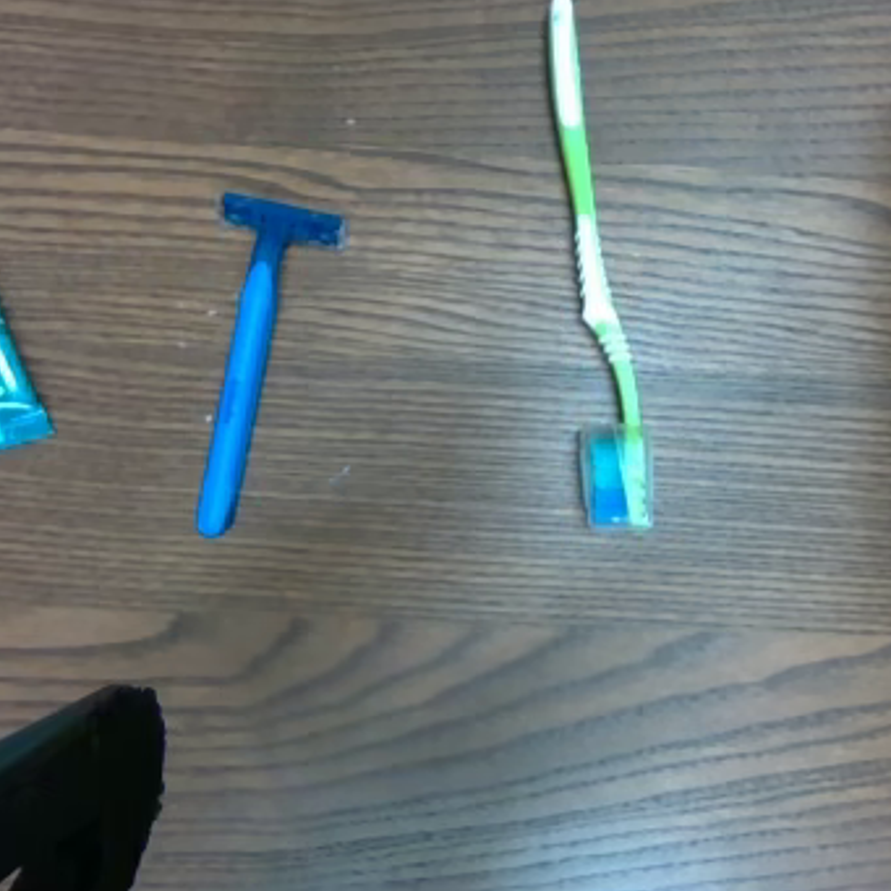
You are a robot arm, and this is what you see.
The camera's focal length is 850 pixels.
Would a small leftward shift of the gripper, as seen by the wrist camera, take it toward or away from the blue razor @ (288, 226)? Toward
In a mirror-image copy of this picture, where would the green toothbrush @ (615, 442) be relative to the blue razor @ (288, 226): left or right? Left
